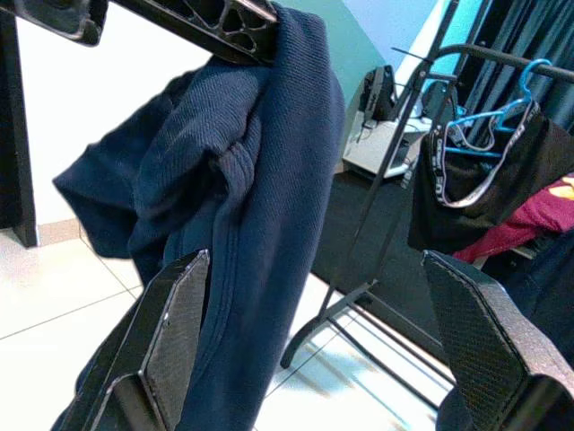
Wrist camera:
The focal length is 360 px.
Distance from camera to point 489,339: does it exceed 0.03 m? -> yes
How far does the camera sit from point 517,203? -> 0.663 m
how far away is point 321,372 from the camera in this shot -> 0.962 m
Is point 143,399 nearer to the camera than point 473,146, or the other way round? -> point 143,399
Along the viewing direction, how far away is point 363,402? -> 0.918 m
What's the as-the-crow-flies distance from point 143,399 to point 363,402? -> 0.990 m
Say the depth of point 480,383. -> 0.079 m
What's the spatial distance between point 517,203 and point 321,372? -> 0.628 m
